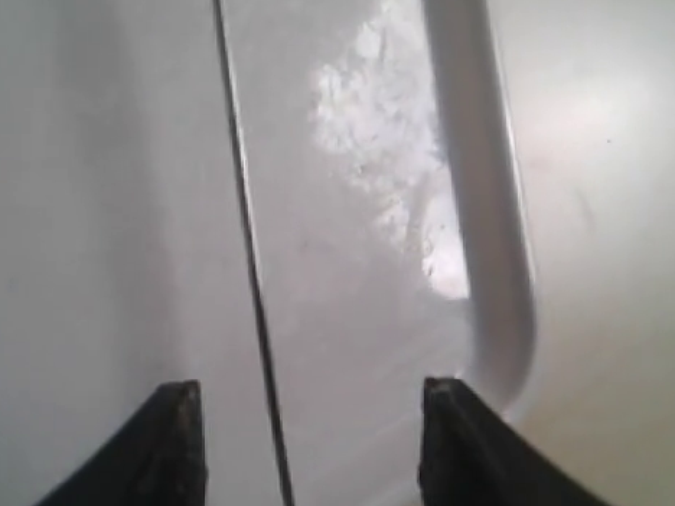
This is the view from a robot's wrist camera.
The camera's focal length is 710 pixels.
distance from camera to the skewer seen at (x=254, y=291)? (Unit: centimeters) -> It's about 16.4cm away.
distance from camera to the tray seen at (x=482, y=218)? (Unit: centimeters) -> It's about 21.3cm away.
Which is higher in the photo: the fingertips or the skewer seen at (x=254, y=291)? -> In the photo, the skewer seen at (x=254, y=291) appears higher than the fingertips.
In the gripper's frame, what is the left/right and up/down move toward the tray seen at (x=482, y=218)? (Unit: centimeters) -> 5.2cm right and 0.4cm up.
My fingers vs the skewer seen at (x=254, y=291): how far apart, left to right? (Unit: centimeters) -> 1.3cm left or so.
